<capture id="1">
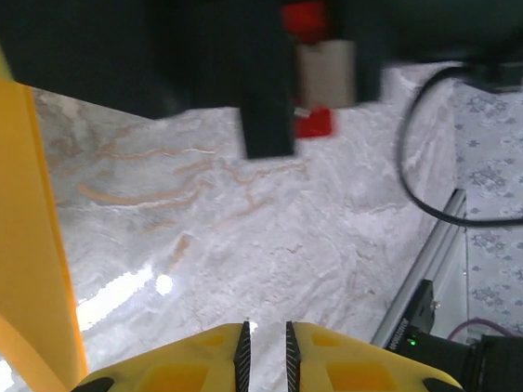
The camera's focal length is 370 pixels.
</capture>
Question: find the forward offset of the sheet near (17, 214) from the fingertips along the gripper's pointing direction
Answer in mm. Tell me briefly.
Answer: Something like 22 millimetres.

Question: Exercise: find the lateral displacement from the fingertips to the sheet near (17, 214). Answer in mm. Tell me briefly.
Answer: 72 millimetres left.

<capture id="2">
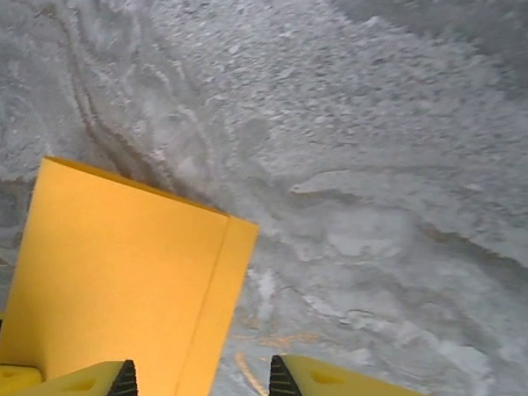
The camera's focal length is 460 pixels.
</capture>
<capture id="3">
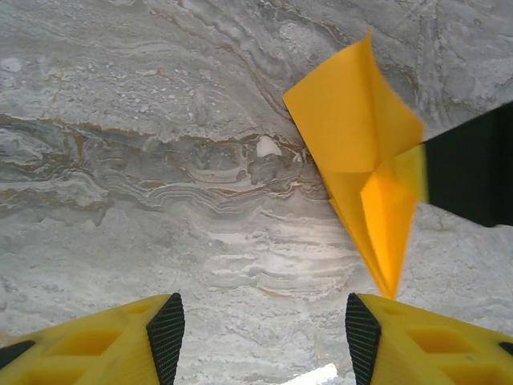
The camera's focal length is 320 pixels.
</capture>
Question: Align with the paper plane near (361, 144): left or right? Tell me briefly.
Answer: Right.

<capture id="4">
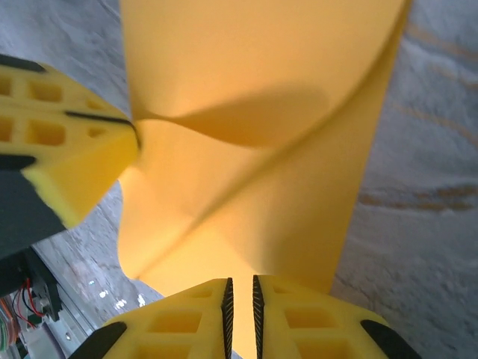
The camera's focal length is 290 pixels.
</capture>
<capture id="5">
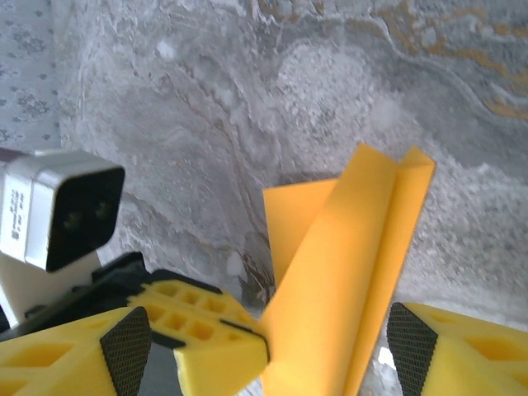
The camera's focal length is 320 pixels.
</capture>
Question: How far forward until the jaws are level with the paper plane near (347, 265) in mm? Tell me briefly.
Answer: Approx. 28 millimetres.

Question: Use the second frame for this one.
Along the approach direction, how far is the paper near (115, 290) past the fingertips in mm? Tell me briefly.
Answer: 70 millimetres.

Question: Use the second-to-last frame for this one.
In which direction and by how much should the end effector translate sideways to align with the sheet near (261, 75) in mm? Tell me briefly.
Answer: 5 millimetres right to line up with the sheet near (261, 75).

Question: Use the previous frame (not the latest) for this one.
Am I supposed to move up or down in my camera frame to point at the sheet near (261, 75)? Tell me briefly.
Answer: Shift up.

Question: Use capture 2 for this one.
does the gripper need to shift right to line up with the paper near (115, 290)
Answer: no

